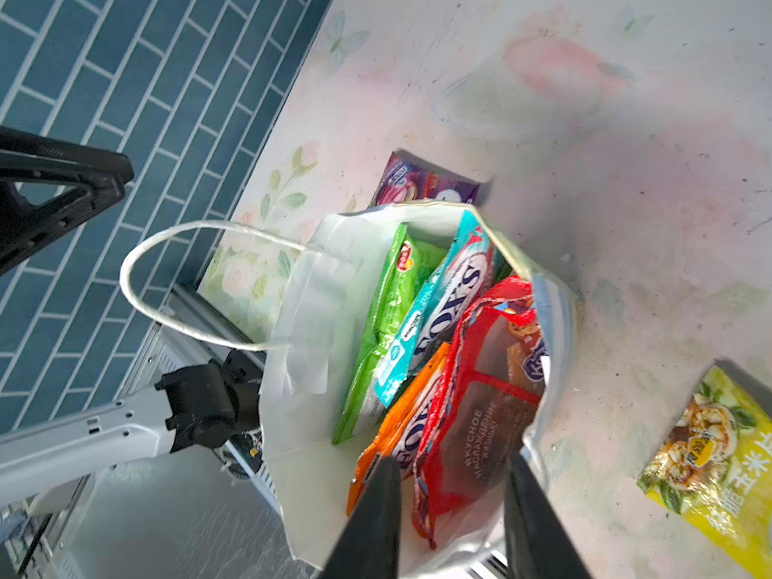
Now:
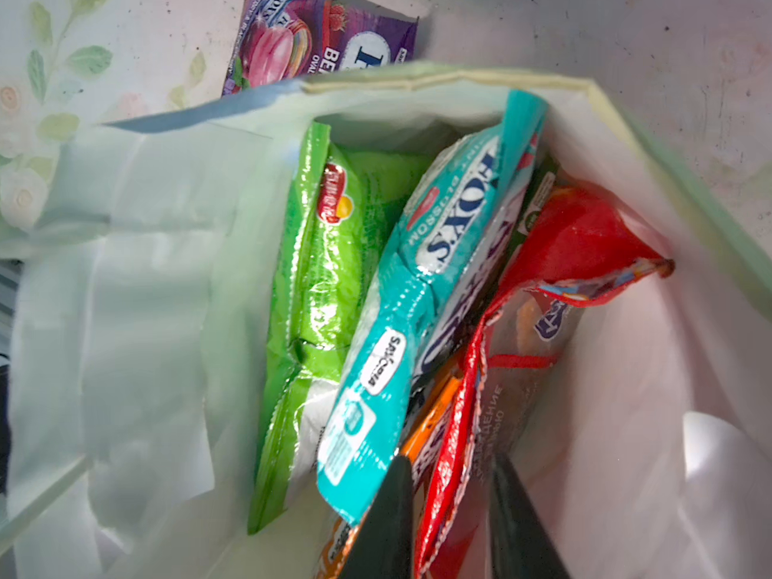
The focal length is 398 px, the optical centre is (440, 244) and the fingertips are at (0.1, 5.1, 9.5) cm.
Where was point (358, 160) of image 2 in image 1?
[420, 244]
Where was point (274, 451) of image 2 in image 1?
[354, 395]
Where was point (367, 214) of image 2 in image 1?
[420, 270]
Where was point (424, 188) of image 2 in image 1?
[443, 255]
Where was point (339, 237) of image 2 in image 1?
[404, 278]
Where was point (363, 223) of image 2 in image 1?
[417, 273]
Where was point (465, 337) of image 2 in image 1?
[455, 328]
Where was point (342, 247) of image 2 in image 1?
[405, 283]
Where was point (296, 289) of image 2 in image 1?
[381, 303]
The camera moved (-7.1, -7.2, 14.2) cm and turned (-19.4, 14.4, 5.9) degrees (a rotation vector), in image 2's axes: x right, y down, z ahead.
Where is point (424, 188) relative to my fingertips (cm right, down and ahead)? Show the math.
Same point in image 1: (443, 255)
Lens distortion: small
With the camera's turn undone = (443, 255) rotated by (19.4, -14.4, -5.9) degrees = (331, 119)
Shift in x = 331 - 424 = -93 px
Pixels from centre = 331 - 440 = -109 px
Depth = (focal length * move right - pixels from centre * move ahead) / shift = (398 * (-7.1) - (-109) * 14.2) / (-93) = (-2825.8 - (-1547.8)) / (-93) = -1278 / (-93) = 13.7 cm
Right of the camera = (x - centre x) * depth / focal length = (424 - 440) * 13.7 / 398 = -0.6 cm
Down from the camera = (y - centre y) * depth / focal length = (188 - 244) * 13.7 / 398 = -1.9 cm
From the fingertips = (right, down, depth) - fingertips = (-0.6, -1.9, 13.7) - (0.1, 5.1, 9.5) = (-0.7, -7.0, 4.2) cm
If I closed now, would that point be between the fingertips? no
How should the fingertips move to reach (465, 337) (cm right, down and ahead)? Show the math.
Same point in image 1: (455, 328)
Lens distortion: small
With the camera's turn undone = (455, 328) rotated by (19.4, -14.4, -5.9) degrees = (355, 195)
Shift in y = 195 - 337 = -142 px
Pixels from centre = 195 - 244 = -49 px
Depth = (focal length * move down - pixels from centre * move ahead) / shift = (398 * (-7.2) - (-49) * 14.2) / (-142) = (-2865.6 - (-695.8)) / (-142) = -2169.8 / (-142) = 15.3 cm
Right of the camera ~ 1.0 cm
Down from the camera ~ 3.3 cm
From the fingertips = (right, down, depth) - fingertips = (1.0, 3.3, 15.3) - (0.1, 5.1, 9.5) = (0.9, -1.8, 5.8) cm
If I closed now, would that point be between the fingertips? no
